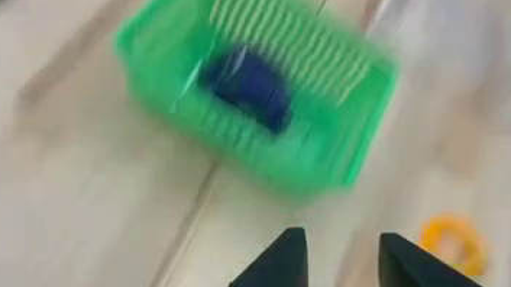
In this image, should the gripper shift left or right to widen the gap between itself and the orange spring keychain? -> Left
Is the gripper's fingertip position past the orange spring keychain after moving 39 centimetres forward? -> Yes
